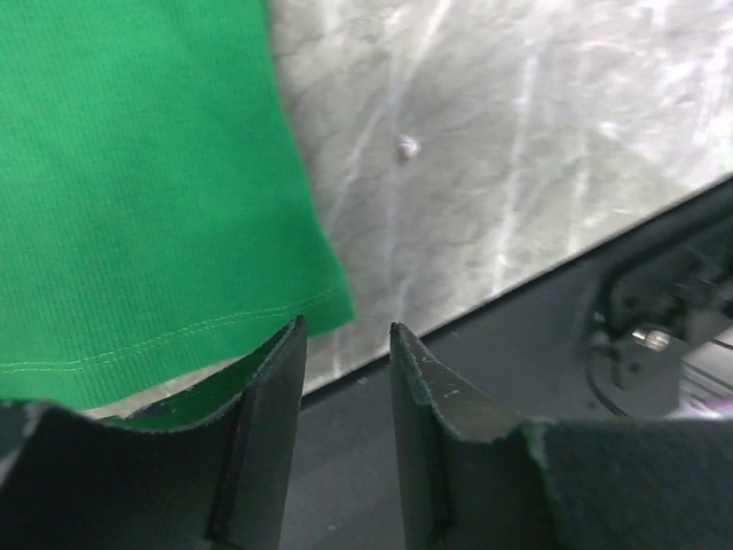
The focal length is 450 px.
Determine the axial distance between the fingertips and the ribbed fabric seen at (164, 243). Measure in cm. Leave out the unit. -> 1
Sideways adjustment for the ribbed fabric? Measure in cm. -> 5 to the left
